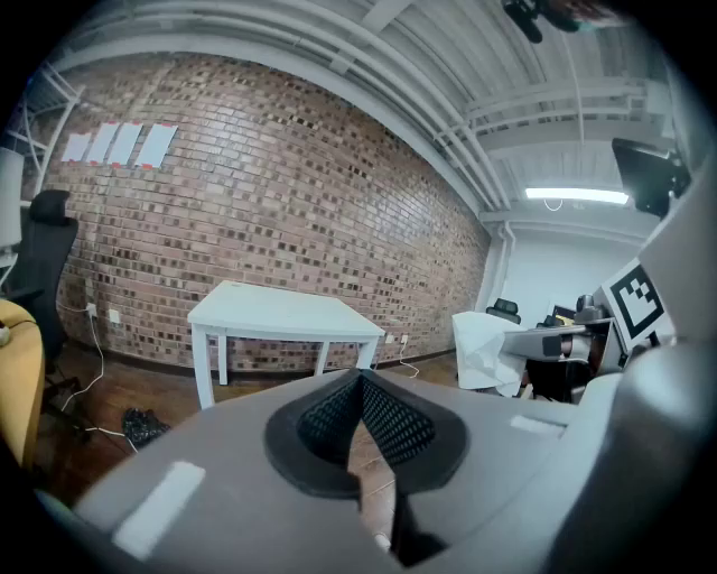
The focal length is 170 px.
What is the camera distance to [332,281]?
50.14 inches

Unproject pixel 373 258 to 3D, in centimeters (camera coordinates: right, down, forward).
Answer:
(14.2, -23.6, 143.3)

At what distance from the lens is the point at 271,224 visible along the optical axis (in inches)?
38.39

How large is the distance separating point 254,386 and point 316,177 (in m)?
1.580

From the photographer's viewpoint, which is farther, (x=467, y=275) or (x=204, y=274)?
(x=467, y=275)

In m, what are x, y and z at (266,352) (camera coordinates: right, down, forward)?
(-0.666, 0.490, 1.100)

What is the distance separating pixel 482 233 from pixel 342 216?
2.797m

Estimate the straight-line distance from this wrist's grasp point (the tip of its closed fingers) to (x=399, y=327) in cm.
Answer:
176.7

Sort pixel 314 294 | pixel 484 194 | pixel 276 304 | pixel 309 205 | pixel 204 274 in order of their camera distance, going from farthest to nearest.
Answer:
1. pixel 484 194
2. pixel 314 294
3. pixel 309 205
4. pixel 204 274
5. pixel 276 304

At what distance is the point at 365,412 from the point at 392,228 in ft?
5.077

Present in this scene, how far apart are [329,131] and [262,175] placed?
62.8cm

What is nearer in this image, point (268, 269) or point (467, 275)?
point (268, 269)

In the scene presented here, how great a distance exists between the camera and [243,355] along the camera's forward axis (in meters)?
1.016

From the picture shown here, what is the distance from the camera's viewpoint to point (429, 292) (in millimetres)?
1949

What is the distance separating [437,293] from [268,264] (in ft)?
6.315

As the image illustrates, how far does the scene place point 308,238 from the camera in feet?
3.668

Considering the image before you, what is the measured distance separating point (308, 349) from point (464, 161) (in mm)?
2721

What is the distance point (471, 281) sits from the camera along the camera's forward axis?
2.587m

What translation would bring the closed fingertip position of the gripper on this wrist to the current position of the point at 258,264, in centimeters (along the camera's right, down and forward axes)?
(-63.7, -19.2, 87.1)

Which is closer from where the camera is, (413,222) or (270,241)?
(270,241)

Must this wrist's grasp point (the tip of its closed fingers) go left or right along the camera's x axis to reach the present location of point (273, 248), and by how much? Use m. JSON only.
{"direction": "left", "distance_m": 0.546}

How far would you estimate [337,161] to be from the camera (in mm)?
1098

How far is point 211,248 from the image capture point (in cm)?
81.1

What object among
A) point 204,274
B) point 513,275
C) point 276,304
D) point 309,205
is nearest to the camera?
point 276,304

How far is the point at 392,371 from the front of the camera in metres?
1.747

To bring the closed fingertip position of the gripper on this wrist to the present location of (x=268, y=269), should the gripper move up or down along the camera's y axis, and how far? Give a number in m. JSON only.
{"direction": "up", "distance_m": 0.158}

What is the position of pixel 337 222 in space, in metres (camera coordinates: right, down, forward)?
(-0.144, -0.472, 1.206)
